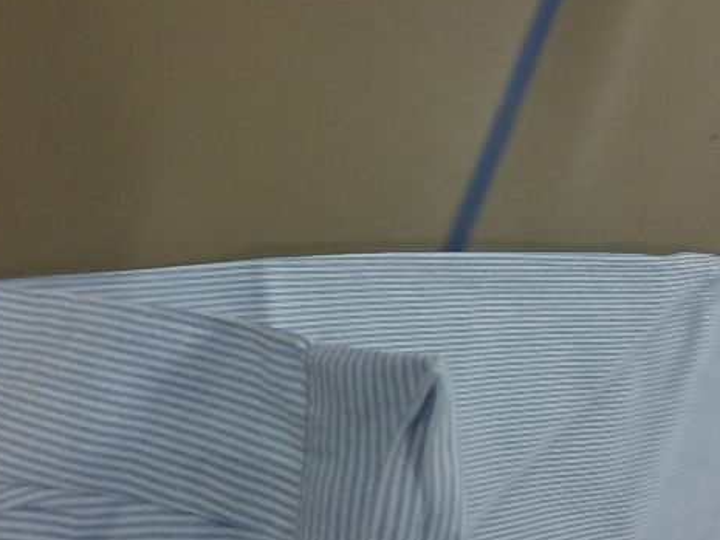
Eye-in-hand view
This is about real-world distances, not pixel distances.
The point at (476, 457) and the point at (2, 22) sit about 25.2 cm from each other.
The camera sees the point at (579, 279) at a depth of 34.9 cm.
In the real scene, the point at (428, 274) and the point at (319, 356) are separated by 10.1 cm, point to point.
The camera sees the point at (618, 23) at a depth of 38.9 cm.
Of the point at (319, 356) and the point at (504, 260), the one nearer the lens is the point at (319, 356).
